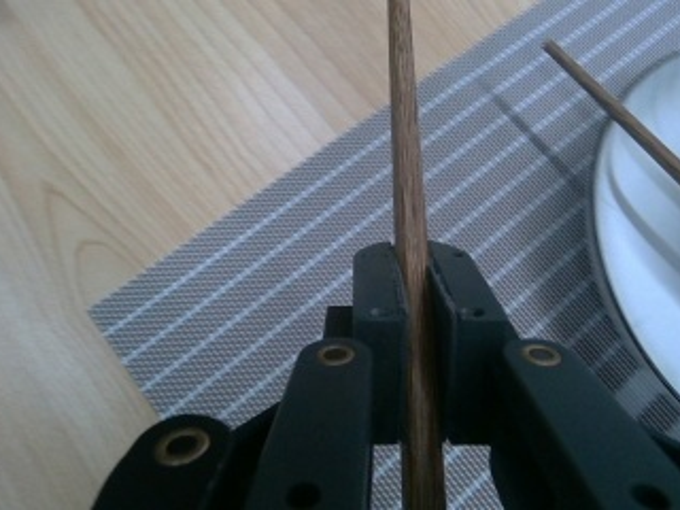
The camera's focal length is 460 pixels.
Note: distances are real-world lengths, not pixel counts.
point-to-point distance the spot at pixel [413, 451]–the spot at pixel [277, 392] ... 10.2 cm
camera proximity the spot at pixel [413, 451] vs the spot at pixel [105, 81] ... the spot at pixel [413, 451]
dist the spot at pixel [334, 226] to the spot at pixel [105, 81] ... 12.2 cm
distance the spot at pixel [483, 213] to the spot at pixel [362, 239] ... 5.3 cm
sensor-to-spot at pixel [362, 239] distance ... 19.0 cm
